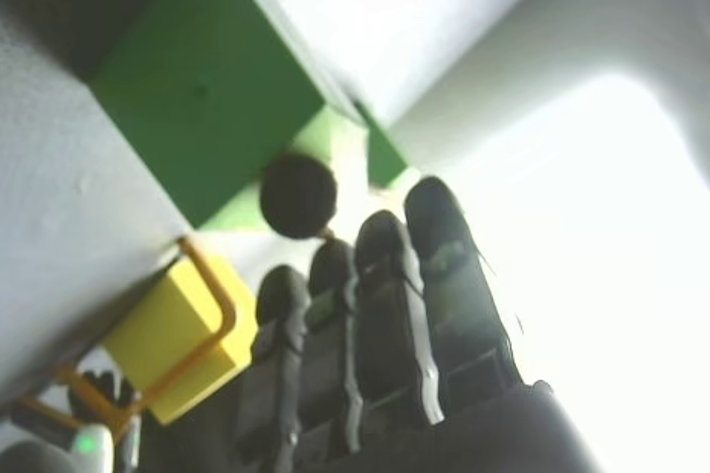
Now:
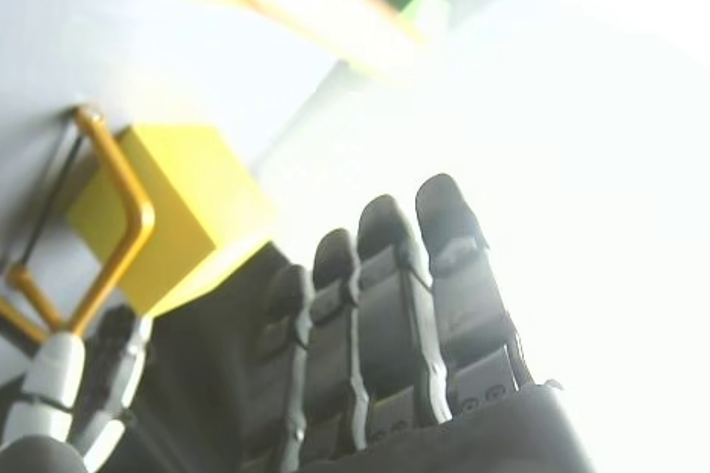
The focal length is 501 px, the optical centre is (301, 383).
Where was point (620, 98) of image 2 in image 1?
[552, 233]
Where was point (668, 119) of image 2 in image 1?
[590, 250]
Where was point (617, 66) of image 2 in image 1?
[548, 209]
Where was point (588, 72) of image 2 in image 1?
[526, 213]
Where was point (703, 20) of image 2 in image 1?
[613, 179]
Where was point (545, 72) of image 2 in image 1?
[491, 211]
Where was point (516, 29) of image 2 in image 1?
[467, 178]
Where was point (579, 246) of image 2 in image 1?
[525, 345]
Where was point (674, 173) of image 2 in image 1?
[598, 290]
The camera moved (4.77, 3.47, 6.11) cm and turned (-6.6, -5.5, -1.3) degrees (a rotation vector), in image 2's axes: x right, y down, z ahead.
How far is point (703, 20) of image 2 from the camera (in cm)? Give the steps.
In image 1: (613, 179)
Lens distortion: too large to triangulate
Estimated depth: about 39.3 cm
